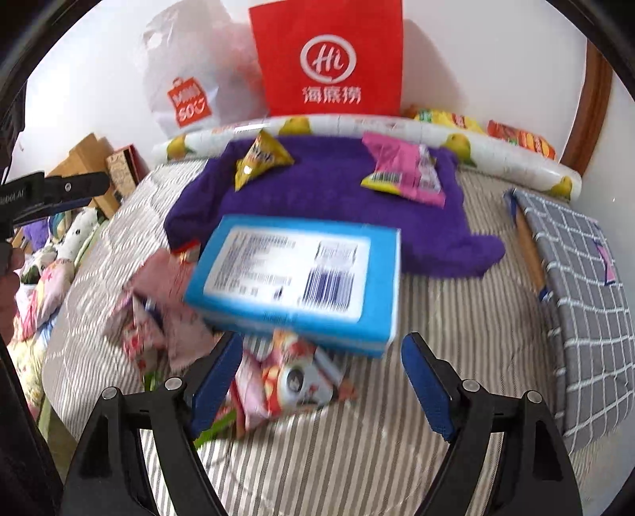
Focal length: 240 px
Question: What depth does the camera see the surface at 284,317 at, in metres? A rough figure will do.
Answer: That's 0.15 metres.

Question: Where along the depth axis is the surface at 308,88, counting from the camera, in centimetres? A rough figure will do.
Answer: I'd say 31 centimetres.

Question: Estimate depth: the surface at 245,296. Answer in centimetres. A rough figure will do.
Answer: Somewhere near 16 centimetres.

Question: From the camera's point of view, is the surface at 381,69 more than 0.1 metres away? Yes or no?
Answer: yes

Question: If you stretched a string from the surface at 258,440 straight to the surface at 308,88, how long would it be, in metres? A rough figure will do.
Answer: They're about 0.45 metres apart.

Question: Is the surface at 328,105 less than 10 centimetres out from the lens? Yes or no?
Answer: no

